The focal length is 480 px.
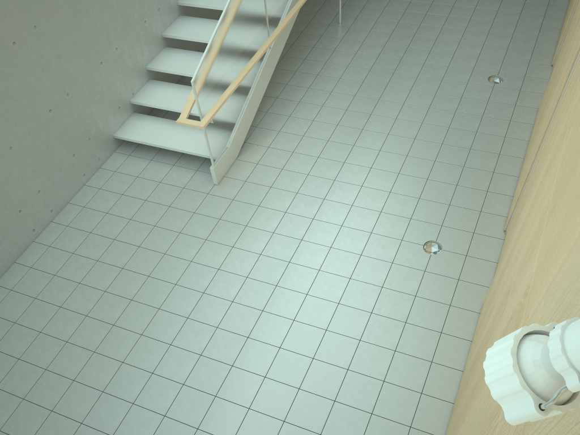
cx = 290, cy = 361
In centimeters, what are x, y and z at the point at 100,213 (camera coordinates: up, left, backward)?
(168, 215, -546)

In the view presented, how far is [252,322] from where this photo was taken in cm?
451

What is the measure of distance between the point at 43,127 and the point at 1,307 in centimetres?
193

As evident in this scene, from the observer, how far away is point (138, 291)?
4820 millimetres

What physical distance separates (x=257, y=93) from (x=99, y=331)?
3.44 meters

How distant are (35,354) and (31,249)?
1.43 meters

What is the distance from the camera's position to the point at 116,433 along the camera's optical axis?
404 cm

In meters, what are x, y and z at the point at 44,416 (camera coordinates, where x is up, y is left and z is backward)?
(-0.48, 2.13, -4.17)

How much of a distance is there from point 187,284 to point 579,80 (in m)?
3.49

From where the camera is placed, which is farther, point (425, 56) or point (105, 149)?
point (425, 56)

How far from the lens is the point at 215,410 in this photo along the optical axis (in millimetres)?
4067

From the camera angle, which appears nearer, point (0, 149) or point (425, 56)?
point (0, 149)

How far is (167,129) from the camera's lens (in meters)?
5.88

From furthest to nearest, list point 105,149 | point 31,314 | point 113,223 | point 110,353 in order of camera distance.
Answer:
point 105,149 → point 113,223 → point 31,314 → point 110,353

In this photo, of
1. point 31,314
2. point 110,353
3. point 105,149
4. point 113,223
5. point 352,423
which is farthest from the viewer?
point 105,149

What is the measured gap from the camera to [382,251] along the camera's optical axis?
483 centimetres

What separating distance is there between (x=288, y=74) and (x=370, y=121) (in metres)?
1.57

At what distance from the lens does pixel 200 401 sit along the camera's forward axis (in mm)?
4126

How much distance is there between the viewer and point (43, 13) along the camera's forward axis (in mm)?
4632

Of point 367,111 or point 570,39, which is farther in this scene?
point 367,111

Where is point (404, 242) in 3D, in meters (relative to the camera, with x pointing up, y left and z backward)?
(1.21, -1.16, -4.87)

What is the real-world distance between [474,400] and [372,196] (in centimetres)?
332

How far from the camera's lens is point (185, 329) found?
4.53 metres
